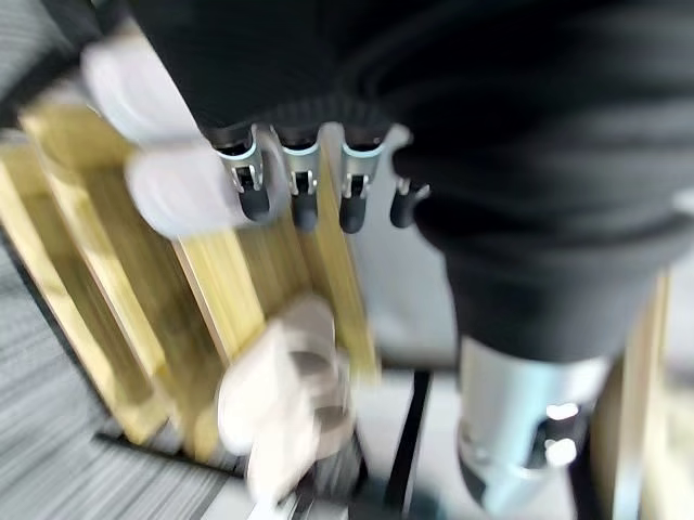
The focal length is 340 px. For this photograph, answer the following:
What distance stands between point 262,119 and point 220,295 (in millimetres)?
348

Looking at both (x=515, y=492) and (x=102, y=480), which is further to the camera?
(x=102, y=480)

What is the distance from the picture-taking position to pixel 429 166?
0.064 metres

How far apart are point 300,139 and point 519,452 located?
0.142m

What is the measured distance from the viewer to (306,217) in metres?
0.192

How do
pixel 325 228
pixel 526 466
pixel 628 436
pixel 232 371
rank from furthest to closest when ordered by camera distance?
pixel 325 228, pixel 232 371, pixel 628 436, pixel 526 466

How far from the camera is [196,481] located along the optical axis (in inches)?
32.32

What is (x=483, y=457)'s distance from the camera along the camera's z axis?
12.3 cm

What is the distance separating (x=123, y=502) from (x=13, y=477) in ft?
0.680

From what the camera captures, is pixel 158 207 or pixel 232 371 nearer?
pixel 158 207

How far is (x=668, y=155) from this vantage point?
4.8cm

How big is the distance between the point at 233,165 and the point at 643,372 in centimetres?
27.2

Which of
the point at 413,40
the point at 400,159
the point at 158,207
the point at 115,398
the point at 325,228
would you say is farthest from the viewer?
the point at 115,398

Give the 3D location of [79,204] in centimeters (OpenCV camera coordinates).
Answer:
(-34.2, -9.5, 42.3)

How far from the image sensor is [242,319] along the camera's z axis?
419 mm

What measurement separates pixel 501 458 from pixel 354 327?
46.7cm

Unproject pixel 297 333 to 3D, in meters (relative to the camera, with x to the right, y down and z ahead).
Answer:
(-0.077, 0.071, 0.455)

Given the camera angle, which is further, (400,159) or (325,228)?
(325,228)

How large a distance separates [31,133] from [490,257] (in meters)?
0.532

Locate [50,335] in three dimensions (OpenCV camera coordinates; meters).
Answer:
(-0.547, 0.098, 0.609)

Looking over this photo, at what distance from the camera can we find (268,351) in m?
0.415

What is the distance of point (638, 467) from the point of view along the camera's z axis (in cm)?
25.8

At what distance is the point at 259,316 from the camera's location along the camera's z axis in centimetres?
44.6
